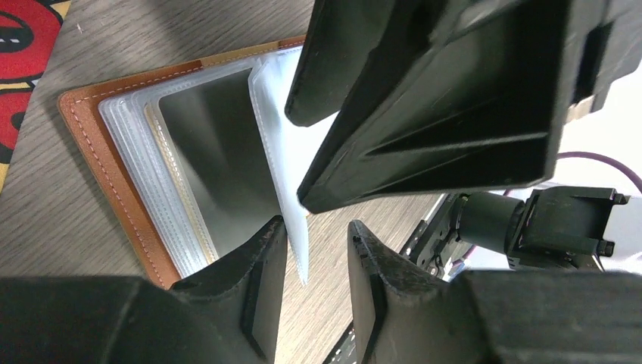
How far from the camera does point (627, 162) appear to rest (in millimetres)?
526

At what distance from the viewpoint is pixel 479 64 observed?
0.256 feet

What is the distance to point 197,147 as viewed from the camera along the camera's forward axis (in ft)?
0.425

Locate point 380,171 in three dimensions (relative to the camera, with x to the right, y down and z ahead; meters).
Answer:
(0.019, -0.004, 0.106)

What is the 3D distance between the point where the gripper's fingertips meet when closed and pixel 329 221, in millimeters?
86

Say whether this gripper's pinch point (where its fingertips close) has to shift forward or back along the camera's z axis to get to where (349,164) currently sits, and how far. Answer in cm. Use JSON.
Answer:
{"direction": "back", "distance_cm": 5.0}

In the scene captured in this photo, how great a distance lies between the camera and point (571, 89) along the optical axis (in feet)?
0.226

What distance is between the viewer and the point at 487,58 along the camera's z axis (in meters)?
0.077

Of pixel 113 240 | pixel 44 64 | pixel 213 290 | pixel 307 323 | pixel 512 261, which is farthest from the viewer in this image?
pixel 512 261

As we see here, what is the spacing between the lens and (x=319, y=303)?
248mm

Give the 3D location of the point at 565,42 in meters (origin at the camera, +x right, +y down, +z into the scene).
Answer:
(0.045, -0.026, 0.059)

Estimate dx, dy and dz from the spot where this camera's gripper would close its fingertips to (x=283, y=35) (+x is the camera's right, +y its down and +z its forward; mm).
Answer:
(-17, -97, 24)

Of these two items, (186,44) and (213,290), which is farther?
(186,44)

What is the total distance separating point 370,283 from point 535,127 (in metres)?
0.056

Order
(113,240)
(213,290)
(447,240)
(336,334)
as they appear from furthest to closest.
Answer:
(447,240)
(336,334)
(113,240)
(213,290)

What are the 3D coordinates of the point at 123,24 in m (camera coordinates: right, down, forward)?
(-0.075, -0.060, 0.123)

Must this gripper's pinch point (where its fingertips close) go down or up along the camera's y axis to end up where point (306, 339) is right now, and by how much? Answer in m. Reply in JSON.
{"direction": "down", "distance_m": 0.099}

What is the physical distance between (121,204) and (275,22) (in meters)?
0.114

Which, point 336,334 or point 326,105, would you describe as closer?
point 326,105

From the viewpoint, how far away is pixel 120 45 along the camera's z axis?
4.87 inches

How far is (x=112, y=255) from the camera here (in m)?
0.138

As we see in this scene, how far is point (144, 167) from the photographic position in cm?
12.1

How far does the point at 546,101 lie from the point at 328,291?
210 mm

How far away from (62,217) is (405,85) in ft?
0.431

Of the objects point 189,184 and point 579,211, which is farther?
point 579,211

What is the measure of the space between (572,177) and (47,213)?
0.719m

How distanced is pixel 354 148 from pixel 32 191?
115mm
